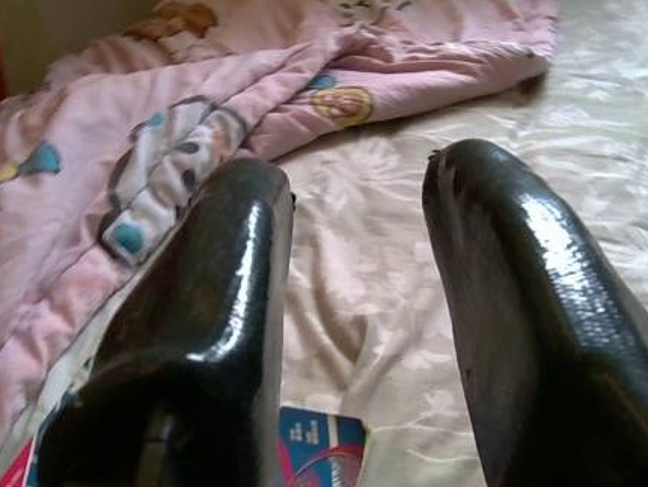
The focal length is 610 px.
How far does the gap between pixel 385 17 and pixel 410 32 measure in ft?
0.226

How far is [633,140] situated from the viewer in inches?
26.87

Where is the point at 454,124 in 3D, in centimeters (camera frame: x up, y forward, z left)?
(14.2, 72.8, -15.7)

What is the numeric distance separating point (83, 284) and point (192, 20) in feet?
1.980

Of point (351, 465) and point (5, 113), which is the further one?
point (5, 113)

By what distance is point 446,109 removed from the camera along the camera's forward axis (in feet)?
2.481

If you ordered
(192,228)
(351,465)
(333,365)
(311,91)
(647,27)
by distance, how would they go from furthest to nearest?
1. (647,27)
2. (311,91)
3. (333,365)
4. (351,465)
5. (192,228)

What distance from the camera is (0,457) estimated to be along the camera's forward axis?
392 mm

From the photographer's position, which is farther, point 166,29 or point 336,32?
point 166,29

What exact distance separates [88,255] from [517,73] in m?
0.560

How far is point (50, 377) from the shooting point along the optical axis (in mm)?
441

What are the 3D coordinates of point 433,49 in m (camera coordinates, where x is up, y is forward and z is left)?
(0.251, 0.792, -0.142)

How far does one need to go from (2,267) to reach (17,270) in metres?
0.010

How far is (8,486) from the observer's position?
36.5 centimetres

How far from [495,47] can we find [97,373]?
0.785 m

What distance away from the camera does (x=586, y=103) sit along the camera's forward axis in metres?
0.758

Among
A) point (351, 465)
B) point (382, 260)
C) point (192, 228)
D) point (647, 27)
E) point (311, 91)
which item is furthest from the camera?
point (647, 27)

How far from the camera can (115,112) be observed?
630mm

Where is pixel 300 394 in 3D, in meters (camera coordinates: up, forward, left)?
(-0.107, 0.424, 0.017)

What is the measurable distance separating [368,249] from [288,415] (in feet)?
0.666

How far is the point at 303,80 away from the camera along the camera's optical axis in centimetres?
71.3

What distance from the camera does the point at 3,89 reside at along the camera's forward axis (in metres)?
0.924

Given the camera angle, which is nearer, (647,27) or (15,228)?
(15,228)
